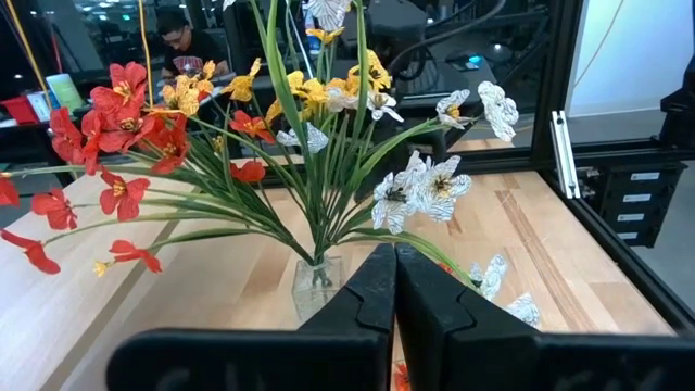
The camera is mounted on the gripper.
Identify the one closer to the camera: the spot at (99, 26) or the spot at (559, 112). The spot at (559, 112)
Depth estimate for the spot at (204, 255), please. About 0.542 m
depth from camera for the spot at (191, 311) About 0.440 m
What distance is the spot at (332, 313) from the camera at? About 0.064 m
How far off is the spot at (512, 86) from whoever took this picture? About 0.595 m
Compute the norm of the vector from the spot at (191, 311) to the spot at (559, 112). About 0.644 m
If I'm looking through this camera, how far away is the spot at (23, 351)? About 0.219 m
